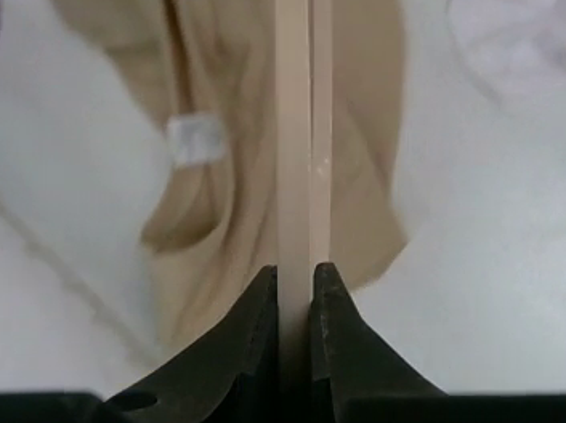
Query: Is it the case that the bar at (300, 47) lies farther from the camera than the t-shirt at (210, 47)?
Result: No.
